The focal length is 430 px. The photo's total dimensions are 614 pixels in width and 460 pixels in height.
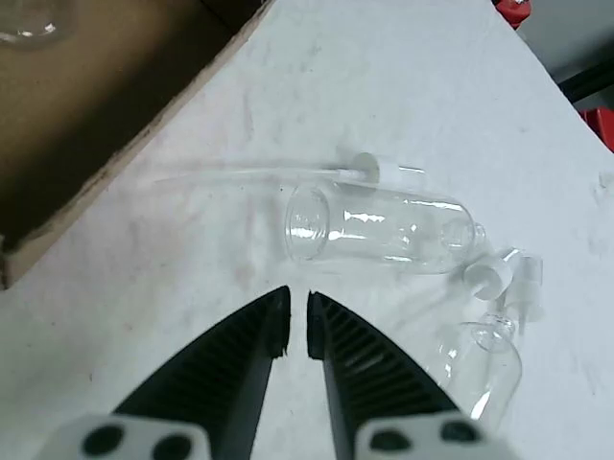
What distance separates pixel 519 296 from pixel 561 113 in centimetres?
22.6

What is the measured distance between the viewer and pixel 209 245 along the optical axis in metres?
0.177

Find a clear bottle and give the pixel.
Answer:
(384,225)

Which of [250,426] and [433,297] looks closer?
[250,426]

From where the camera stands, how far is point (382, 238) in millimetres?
232

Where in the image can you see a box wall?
(126, 154)

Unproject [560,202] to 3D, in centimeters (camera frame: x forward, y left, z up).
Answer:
(36.3, -20.5, 2.3)

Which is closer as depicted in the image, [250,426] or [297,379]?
[250,426]

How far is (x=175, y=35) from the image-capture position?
0.189m

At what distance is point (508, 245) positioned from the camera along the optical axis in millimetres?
302

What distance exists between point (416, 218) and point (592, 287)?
8.08 inches

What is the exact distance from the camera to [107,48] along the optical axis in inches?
6.72

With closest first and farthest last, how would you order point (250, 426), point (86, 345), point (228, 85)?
1. point (250, 426)
2. point (86, 345)
3. point (228, 85)

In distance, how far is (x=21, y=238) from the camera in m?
0.139

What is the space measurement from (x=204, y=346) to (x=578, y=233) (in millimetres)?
361

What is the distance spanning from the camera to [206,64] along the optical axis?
192 mm

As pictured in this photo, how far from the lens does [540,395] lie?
278 mm

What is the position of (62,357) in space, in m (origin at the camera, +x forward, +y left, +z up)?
(0.140, 0.081, -0.041)

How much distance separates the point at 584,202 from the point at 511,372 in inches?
8.11
